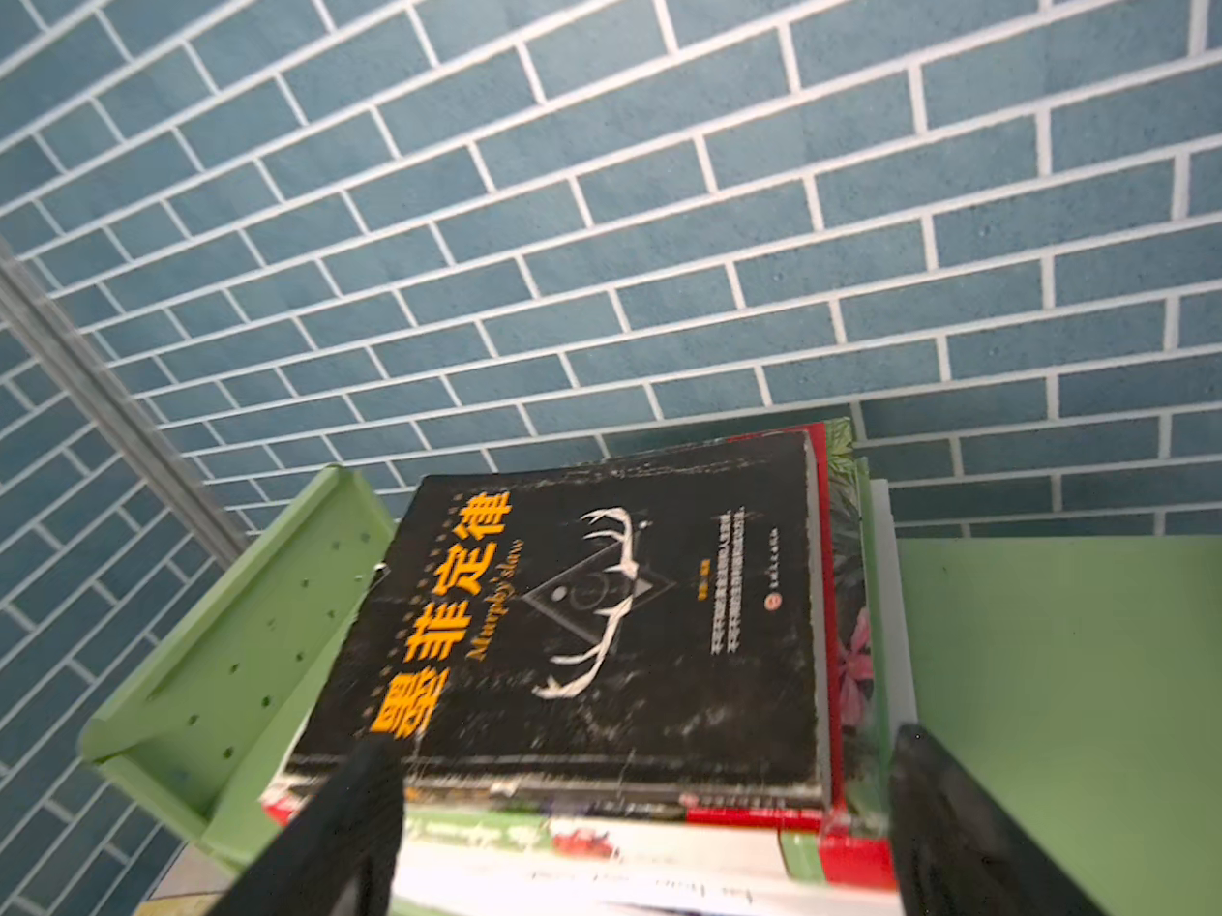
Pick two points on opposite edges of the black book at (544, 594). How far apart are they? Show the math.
Actual span ≈ 15.1 cm
Edge pixels: (539, 472), (554, 811)
Span in the image = √((554 − 539)² + (811 − 472)²) = 339 px
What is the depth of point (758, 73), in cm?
38.8
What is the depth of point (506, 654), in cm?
27.1
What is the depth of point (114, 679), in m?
0.716
